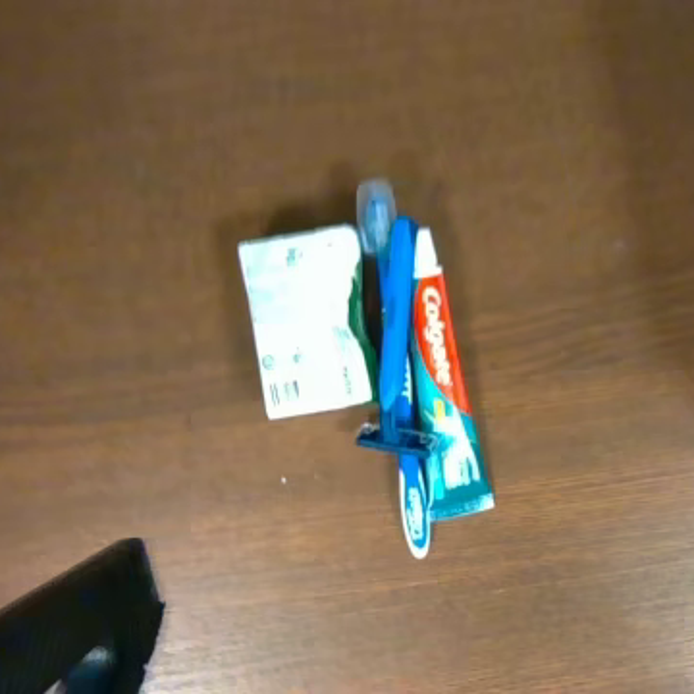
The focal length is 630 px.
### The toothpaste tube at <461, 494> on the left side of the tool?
No.

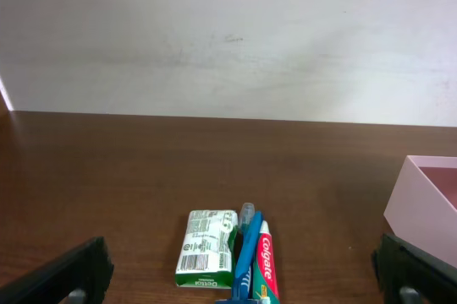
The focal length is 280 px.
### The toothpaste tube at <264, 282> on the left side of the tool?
No.

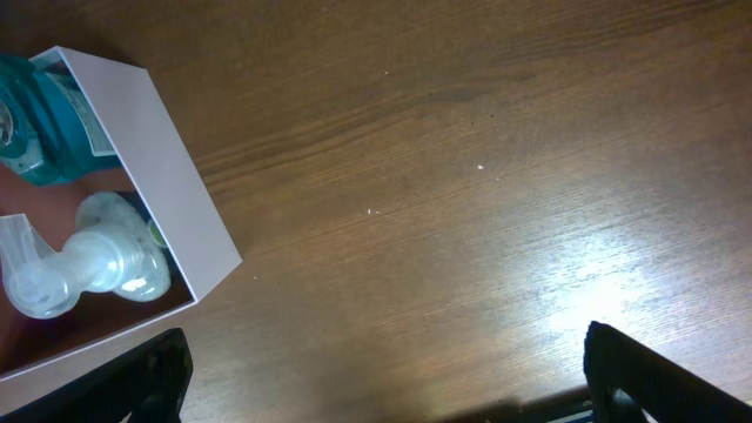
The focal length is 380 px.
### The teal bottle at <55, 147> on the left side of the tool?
Yes.

